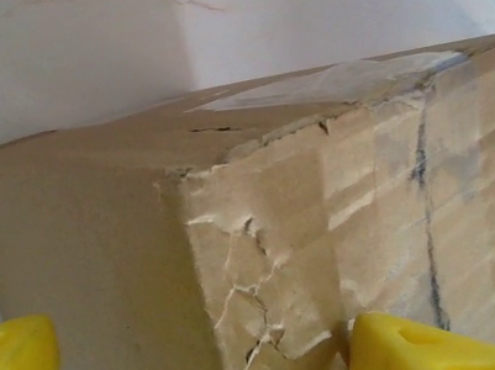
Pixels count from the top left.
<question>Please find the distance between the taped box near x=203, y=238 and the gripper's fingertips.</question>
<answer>3.4 centimeters.</answer>
